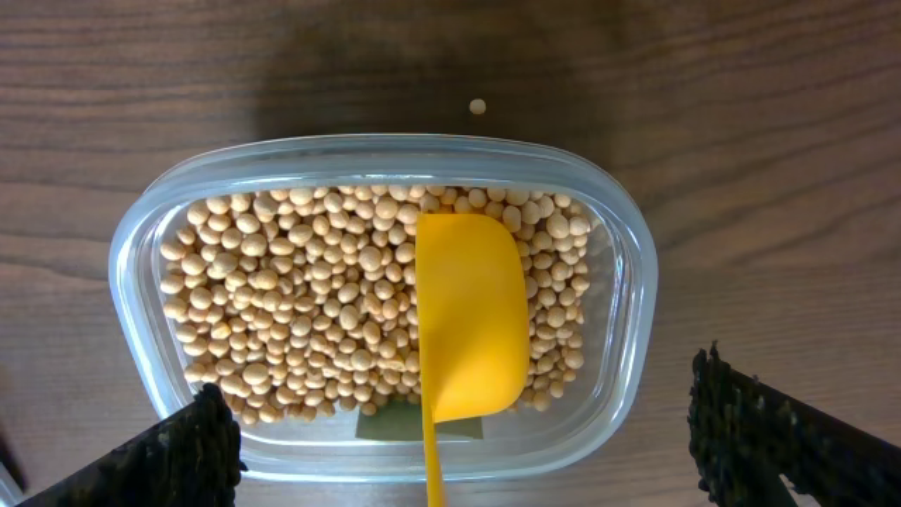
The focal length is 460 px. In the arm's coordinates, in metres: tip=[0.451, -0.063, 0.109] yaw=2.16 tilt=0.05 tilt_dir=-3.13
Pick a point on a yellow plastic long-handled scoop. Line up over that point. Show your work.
Yellow plastic long-handled scoop: pixel (472, 317)
Spot straight below the gripper: (442, 322)
Gap right in the image ~ 0.009 m
Gap up in the image ~ 0.000 m
Image right, in the arm's axes = (cos(yaw), sin(yaw)) = (cos(2.16), sin(2.16)) = (-0.556, 0.831)
Image up, in the arm's axes = (-sin(yaw), cos(yaw)) = (-0.831, -0.556)
Move = gap right * image right + gap up * image up = 0.009 * (-0.556, 0.831) + 0.000 * (-0.831, -0.556) = (-0.005, 0.007) m
Target = tip + move = (0.451, -0.063) + (-0.005, 0.007) = (0.446, -0.056) m
Length of the move = sqrt((-0.005)**2 + 0.007**2) = 0.009 m
Lined up before the move (within 0.02 m)? 0.009 < 0.02, so yes
